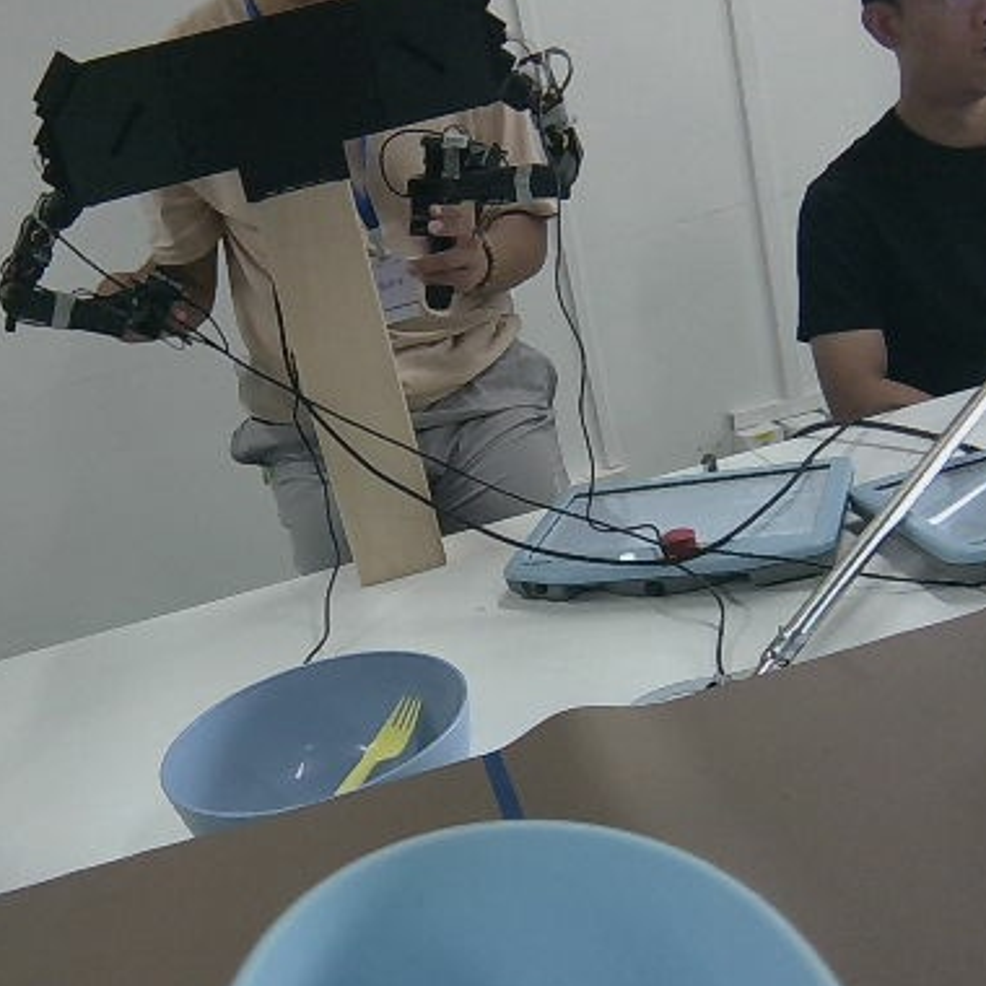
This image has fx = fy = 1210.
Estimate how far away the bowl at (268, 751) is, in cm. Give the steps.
Real size: about 19.5 cm
Opposite edges: (162, 776), (466, 688)
Size in pixels = sqrt((466 - 162)^2 + (776 - 688)^2) = 316 px
Depth = focal length * real size / size in pixels = 1210 * 19.5 / 316 = 74.7 cm
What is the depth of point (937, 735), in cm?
56.2
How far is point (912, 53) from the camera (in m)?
1.497
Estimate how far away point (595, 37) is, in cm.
234.6
